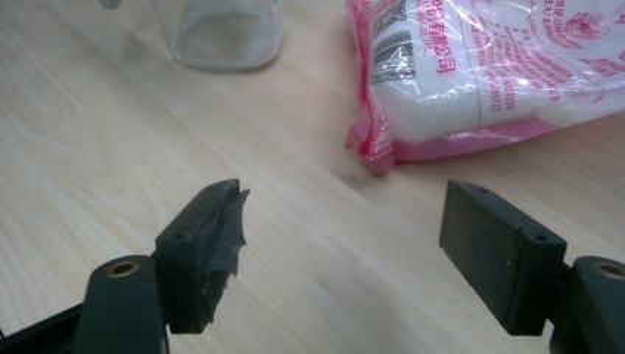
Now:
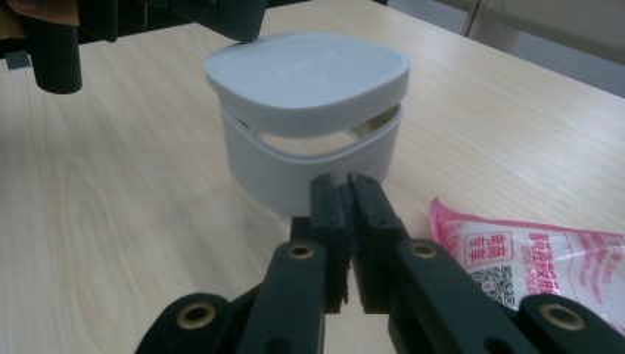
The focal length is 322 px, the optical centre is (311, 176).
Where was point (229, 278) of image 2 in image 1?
[164, 77]
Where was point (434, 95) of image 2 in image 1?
out of view
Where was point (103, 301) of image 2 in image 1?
[42, 107]
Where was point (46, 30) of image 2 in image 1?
out of view
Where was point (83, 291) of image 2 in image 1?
[17, 103]
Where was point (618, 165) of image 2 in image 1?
out of view
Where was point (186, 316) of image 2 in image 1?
on the gripper
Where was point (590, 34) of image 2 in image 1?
out of view
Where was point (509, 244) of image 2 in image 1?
out of view
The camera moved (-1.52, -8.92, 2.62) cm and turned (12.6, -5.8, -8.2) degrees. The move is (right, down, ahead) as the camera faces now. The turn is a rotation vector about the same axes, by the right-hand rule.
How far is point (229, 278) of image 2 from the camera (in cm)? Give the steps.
In image 1: (164, 77)
Lens distortion: small
Without the rotation = (164, 77) rotated by (-12.6, 5.8, 8.2) degrees = (217, 137)
Shift in y = 137 − 278 = -141 px
Pixels from centre = 137 − 176 = -39 px
Depth = (focal length × move down − pixels from centre × move ahead) ÷ shift = (322 × (-8.92) − (-39) × 2.62) ÷ (-141) = (-2872.24 − (-102.18)) ÷ (-141) = -2770.06 ÷ (-141) = 19.6 cm
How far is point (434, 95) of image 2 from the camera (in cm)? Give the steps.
In image 1: out of view, so can't triangulate
Depth ≈ 35.7 cm
